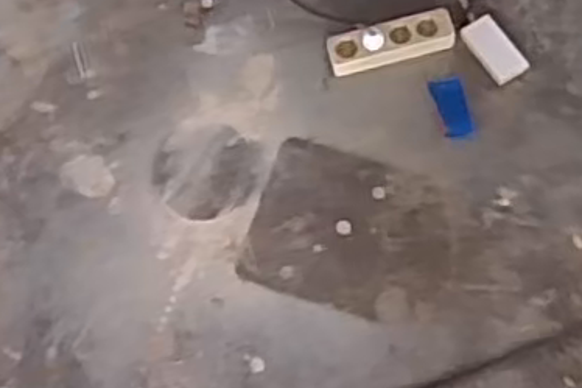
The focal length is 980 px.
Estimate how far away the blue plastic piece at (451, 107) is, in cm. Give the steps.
Edge pixels: (442, 78), (463, 139)
True size: about 9.9 cm
Size in the image = sqrt((463 - 442)^2 + (139 - 78)^2) = 65 px
Depth = focal length * true size / size in the image = 980 * 9.9 / 65 = 149.3 cm
